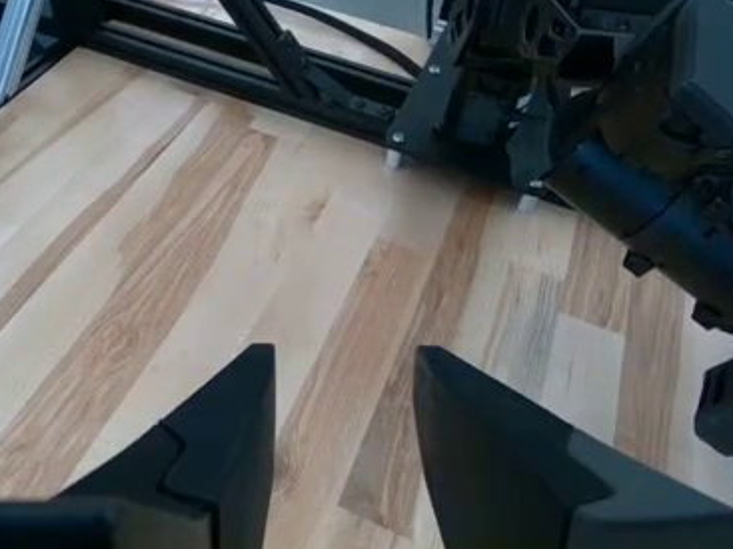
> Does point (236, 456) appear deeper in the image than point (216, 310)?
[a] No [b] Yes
[a]
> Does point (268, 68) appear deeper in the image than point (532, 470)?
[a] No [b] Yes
[b]
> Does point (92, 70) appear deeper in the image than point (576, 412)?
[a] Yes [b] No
[a]
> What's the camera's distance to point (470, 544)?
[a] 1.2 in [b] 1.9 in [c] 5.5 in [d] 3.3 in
[d]
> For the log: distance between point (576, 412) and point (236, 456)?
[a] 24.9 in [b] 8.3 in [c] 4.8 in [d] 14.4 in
[d]
